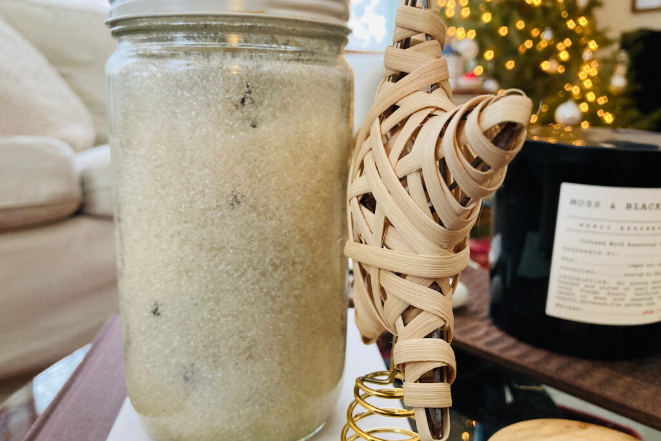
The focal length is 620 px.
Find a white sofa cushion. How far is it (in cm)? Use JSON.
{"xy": [95, 181], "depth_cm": 136.6}
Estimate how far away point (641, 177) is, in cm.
77.4
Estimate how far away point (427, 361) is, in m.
0.592
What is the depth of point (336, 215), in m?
0.660
